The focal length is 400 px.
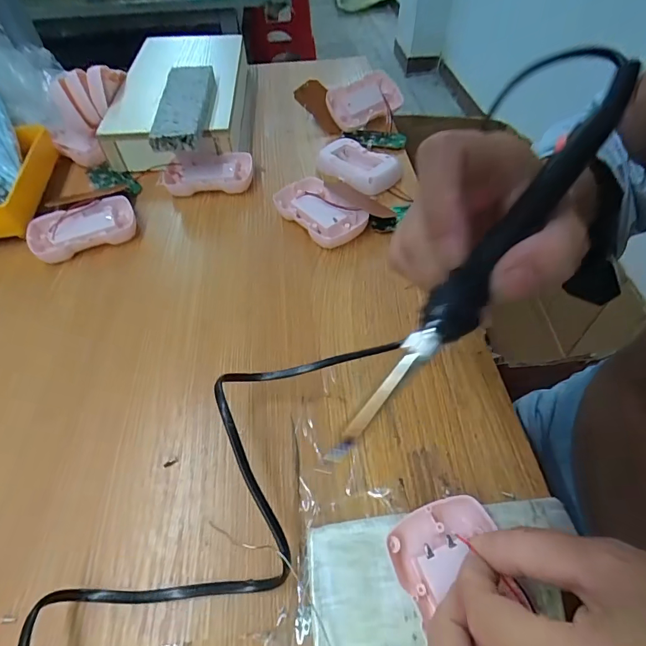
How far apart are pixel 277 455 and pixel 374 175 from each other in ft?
0.923

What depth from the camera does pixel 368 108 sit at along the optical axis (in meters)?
0.469

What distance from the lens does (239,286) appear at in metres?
0.339

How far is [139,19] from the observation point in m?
0.794

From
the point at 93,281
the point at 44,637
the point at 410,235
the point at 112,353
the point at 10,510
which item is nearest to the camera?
the point at 410,235

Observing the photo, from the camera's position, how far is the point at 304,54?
91.74 inches

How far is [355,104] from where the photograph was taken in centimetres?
46.4

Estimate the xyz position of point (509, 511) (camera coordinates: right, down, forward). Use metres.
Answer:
(0.101, 0.102, 0.216)

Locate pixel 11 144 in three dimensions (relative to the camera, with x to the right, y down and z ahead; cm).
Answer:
(-30.5, -17.5, 39.1)

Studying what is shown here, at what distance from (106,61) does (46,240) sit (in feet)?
2.888

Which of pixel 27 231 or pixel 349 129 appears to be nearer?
pixel 27 231

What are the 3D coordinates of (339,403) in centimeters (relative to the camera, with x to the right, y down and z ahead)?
(1.1, 5.3, 26.4)

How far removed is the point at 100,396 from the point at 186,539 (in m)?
0.120

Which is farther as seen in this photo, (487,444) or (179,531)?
(487,444)

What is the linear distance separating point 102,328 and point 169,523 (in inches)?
6.50

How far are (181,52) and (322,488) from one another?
56.7cm

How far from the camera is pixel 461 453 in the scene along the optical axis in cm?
24.0

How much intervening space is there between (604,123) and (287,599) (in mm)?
258

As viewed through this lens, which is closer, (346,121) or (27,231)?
(27,231)

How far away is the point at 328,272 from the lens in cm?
34.2

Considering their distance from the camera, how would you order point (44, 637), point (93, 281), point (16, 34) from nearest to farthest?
point (44, 637) < point (93, 281) < point (16, 34)

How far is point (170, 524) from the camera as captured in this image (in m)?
0.221

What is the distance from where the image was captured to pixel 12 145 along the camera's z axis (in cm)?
39.1
